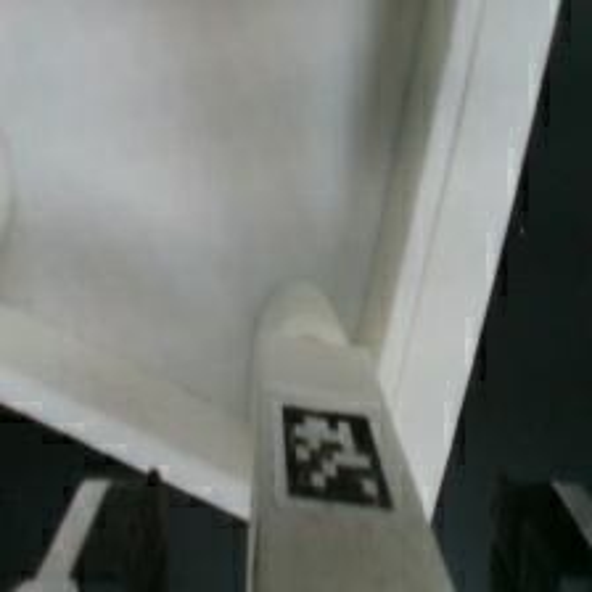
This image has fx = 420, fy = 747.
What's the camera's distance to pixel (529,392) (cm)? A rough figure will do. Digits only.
16
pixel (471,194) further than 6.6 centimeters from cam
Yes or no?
Yes
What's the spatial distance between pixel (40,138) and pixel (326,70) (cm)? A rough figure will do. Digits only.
9
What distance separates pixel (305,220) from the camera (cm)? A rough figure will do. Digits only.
14
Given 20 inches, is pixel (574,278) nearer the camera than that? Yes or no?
Yes
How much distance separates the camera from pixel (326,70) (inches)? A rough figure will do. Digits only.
5
